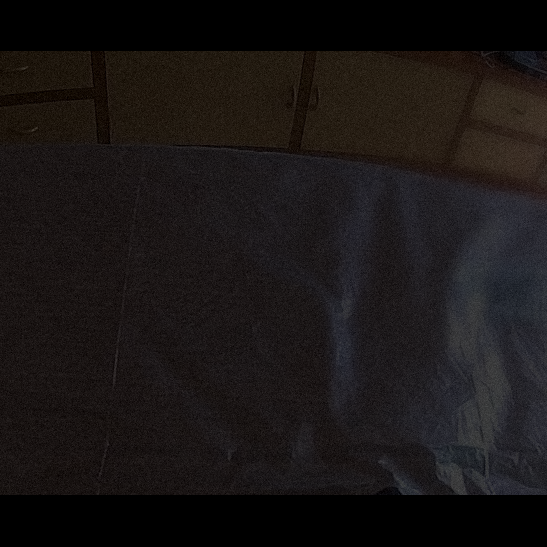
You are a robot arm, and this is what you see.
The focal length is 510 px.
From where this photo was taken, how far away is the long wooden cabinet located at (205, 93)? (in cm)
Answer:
It's roughly 135.2 cm from the lens.
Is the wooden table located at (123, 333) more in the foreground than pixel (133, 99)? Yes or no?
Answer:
Yes
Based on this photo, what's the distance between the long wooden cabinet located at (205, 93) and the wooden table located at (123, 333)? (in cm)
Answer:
Estimated: 133.1 cm.
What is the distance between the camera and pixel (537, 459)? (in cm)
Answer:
About 13.0 cm from the camera.
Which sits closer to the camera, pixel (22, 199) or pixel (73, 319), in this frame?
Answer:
That's pixel (73, 319).
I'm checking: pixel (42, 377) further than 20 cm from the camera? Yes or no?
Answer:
No
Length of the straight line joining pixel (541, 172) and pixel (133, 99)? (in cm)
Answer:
Somewhere around 151.0 cm.
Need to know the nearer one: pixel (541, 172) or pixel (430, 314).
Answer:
I'd say pixel (430, 314).
